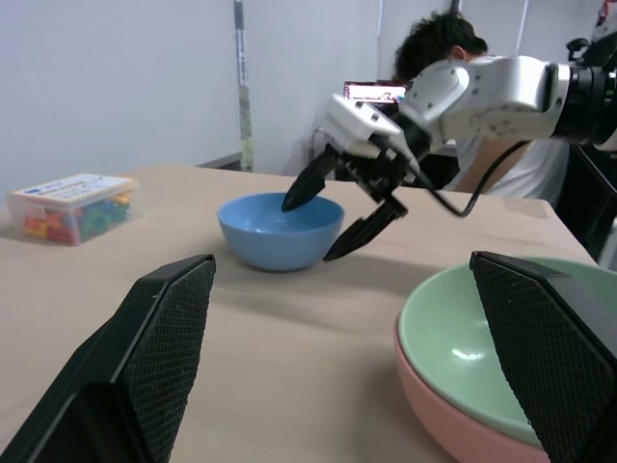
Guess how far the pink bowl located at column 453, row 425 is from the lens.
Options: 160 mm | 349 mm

160 mm

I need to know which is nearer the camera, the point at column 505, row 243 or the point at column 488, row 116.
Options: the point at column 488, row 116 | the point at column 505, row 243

the point at column 488, row 116

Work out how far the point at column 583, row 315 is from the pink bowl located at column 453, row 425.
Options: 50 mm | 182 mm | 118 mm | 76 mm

118 mm

